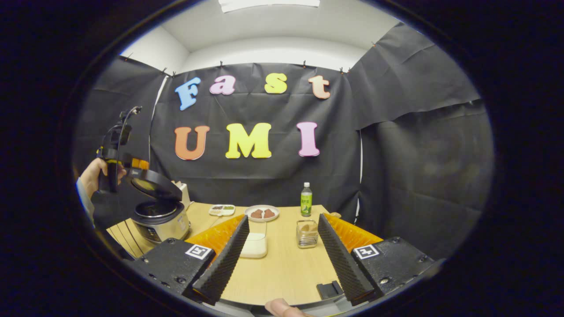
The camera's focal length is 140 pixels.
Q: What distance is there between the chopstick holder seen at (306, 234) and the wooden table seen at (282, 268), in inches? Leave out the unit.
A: 6.6
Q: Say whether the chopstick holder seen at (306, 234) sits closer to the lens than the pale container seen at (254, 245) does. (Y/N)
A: N
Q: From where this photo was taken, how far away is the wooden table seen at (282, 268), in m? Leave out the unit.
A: 0.315
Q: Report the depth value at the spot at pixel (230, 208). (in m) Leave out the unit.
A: 0.806
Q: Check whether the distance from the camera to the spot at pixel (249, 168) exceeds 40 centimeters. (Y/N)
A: Y
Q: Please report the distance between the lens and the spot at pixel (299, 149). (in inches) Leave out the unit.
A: 42.0
